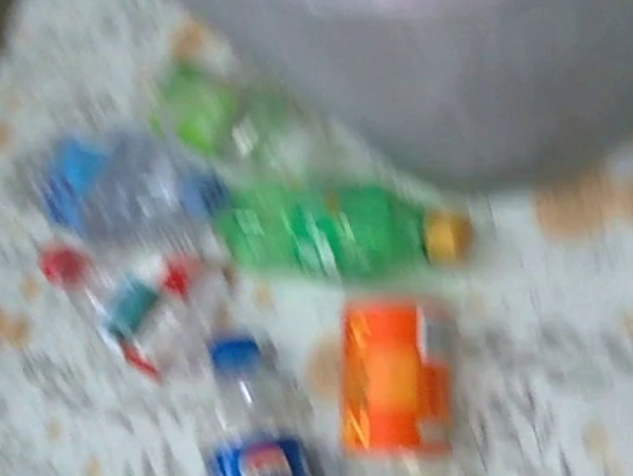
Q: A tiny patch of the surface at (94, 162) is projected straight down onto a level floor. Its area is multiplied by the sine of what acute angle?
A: Roughly 84°
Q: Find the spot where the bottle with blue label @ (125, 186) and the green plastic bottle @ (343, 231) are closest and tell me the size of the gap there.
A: Roughly 2 cm
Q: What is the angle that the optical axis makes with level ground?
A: Roughly 52°
